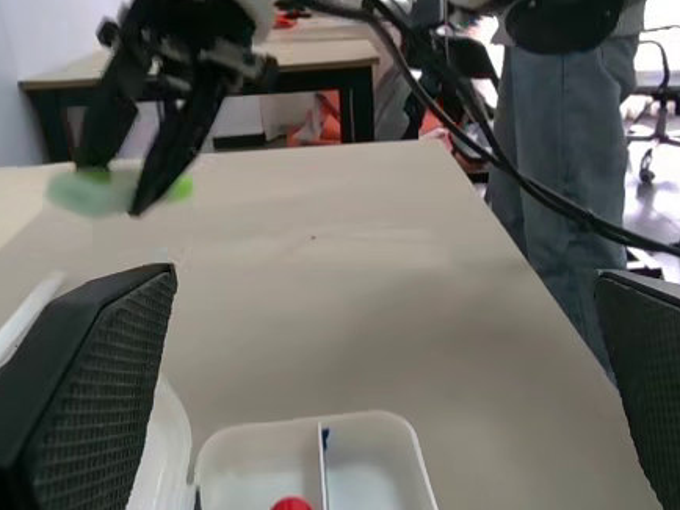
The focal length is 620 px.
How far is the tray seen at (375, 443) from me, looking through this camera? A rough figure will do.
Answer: About 25 cm.
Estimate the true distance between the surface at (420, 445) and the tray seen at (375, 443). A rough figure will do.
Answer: About 2 cm.
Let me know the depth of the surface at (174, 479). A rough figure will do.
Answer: About 24 cm.
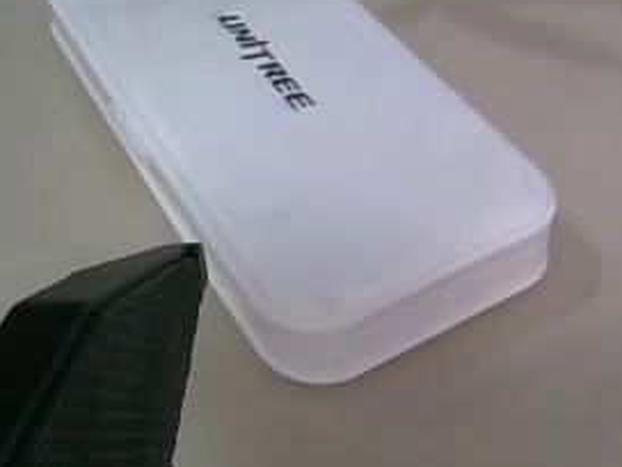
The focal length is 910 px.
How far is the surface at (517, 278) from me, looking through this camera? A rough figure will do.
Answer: About 24 cm.
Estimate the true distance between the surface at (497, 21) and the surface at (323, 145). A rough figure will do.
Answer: About 12 cm.
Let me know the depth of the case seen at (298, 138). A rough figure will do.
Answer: About 26 cm.
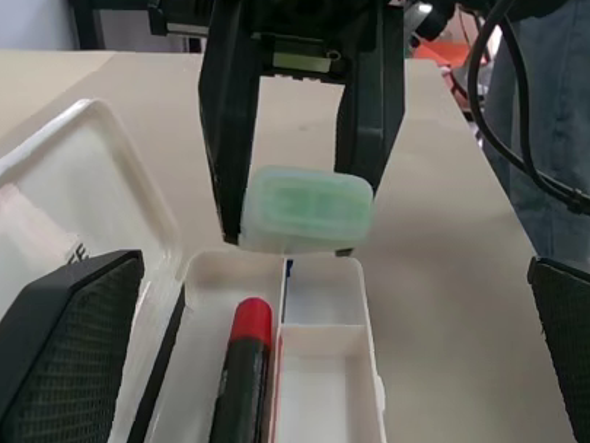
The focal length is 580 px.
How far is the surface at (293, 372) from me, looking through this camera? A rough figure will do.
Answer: About 23 cm.
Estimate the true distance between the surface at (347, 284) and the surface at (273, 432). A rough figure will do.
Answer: About 9 cm.
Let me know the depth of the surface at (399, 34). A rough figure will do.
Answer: About 17 cm.
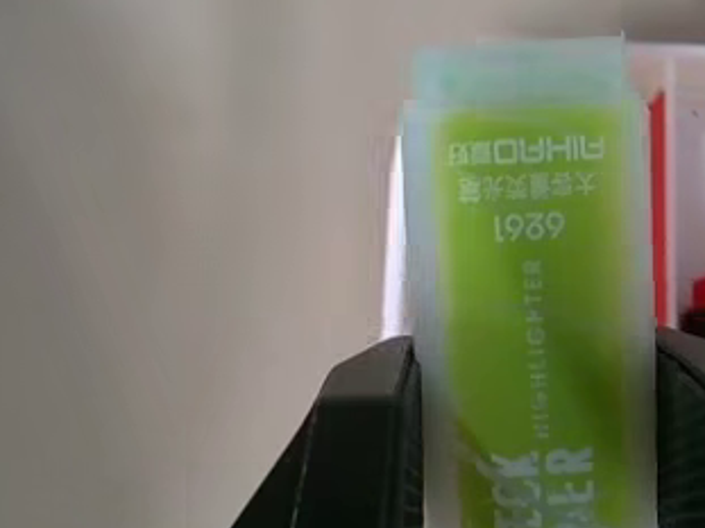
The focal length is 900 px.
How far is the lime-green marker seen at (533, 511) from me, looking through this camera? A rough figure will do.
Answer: About 9 cm.
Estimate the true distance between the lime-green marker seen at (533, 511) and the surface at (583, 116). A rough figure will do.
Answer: About 4 cm.
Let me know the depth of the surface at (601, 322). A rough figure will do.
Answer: About 9 cm.
